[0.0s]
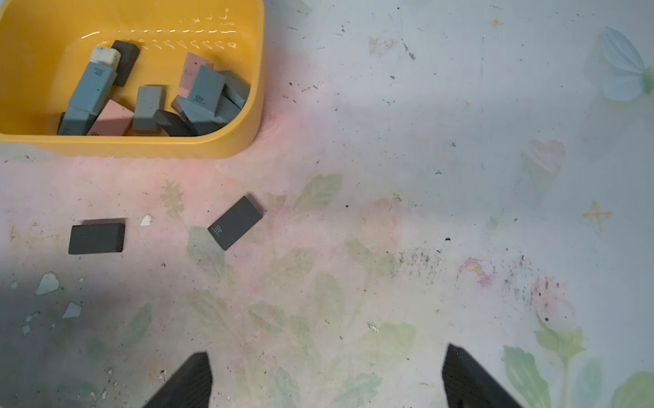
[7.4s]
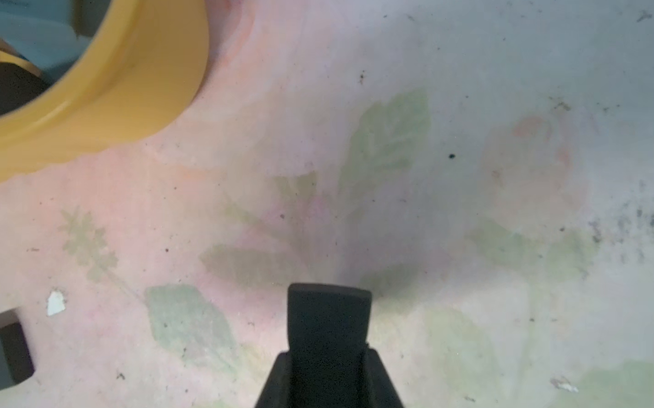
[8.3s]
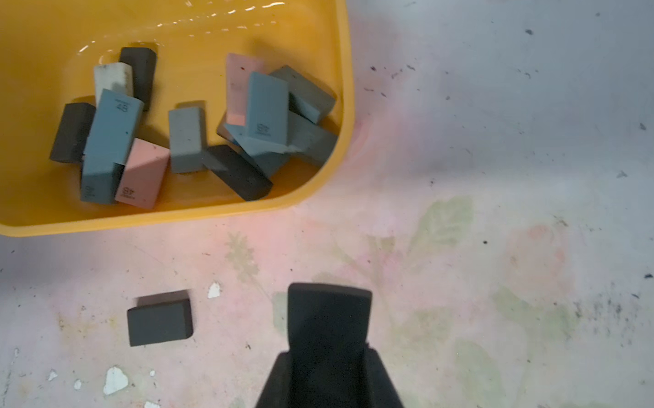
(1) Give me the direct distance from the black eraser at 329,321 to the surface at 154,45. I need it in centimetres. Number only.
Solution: 25.6
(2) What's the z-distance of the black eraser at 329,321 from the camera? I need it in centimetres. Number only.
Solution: 9.0
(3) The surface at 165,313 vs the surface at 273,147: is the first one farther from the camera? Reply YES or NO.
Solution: YES
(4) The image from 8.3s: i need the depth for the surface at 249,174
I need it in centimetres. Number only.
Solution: 20.2
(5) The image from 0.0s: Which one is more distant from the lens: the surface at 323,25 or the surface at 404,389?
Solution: surface at 323,25
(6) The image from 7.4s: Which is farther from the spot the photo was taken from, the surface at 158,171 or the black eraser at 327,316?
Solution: surface at 158,171
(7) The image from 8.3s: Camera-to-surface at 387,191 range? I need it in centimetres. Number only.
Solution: 21.9
